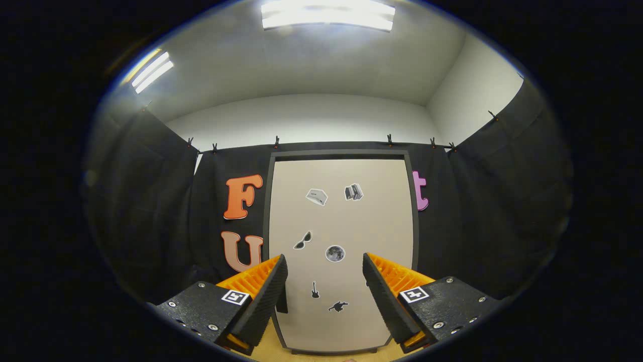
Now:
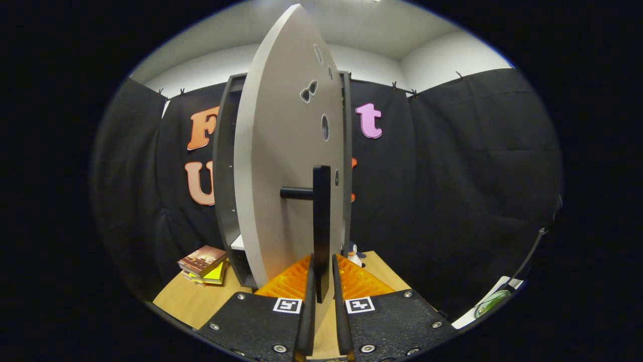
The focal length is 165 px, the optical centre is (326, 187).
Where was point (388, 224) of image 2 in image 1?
hidden
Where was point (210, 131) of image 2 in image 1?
[248, 204]
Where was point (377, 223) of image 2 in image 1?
hidden
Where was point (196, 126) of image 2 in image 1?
[233, 194]
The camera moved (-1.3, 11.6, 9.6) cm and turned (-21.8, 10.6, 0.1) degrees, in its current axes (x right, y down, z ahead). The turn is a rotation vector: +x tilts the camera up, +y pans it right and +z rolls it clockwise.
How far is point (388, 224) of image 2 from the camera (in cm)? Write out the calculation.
In image 1: hidden, so can't triangulate
Estimated depth ≈ 100.0 cm
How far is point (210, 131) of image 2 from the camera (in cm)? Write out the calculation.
In image 1: (248, 204)
Lens distortion: too large to triangulate
Estimated depth ≈ 72.4 cm
